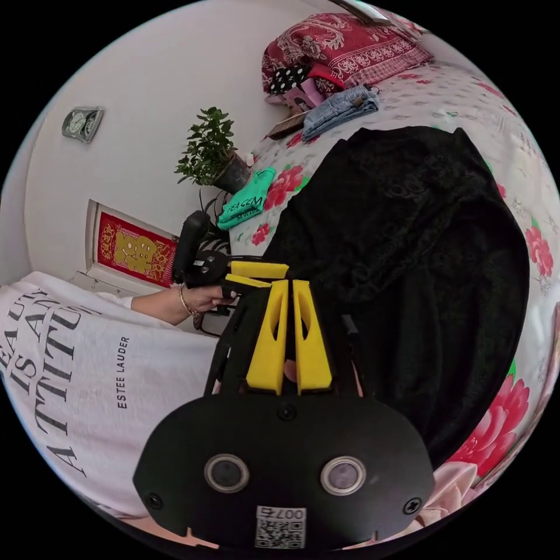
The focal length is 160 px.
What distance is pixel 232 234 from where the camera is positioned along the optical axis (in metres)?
0.80

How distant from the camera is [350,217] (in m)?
0.32

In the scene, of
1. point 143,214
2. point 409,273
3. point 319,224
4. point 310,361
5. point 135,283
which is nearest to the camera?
point 310,361

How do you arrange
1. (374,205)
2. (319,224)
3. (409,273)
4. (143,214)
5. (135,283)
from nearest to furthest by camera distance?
(409,273), (374,205), (319,224), (143,214), (135,283)

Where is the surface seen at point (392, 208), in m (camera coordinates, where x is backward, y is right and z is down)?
(-0.258, 0.221, -0.154)

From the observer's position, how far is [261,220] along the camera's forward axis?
2.065 feet

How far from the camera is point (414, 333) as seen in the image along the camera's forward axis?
0.18 metres

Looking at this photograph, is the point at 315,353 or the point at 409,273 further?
the point at 409,273

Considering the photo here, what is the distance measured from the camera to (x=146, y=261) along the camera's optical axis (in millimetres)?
1766

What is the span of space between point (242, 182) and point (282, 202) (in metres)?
0.54

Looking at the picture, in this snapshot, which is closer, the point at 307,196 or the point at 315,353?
the point at 315,353

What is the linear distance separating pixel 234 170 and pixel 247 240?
56.7 centimetres

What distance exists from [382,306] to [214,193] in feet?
5.16

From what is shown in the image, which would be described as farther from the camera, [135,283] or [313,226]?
[135,283]

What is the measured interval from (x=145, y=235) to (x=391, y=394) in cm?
239.5

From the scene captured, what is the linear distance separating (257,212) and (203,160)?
59.1 centimetres

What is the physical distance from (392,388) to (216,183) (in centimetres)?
118.0

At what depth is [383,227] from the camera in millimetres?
263

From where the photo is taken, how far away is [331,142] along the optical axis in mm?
481

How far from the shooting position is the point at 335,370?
0.06m

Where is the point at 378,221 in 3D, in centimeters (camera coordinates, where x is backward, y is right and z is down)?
(-27.3, 19.1, -12.6)

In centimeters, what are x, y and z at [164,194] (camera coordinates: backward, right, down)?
(-117.7, -111.1, -87.4)

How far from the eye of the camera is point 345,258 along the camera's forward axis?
307 mm
